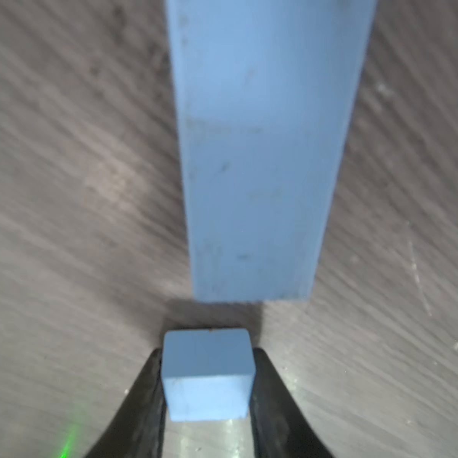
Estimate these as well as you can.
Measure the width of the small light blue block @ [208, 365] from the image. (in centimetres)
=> ~2.9 cm
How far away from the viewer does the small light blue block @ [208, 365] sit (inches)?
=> ~3.2 in
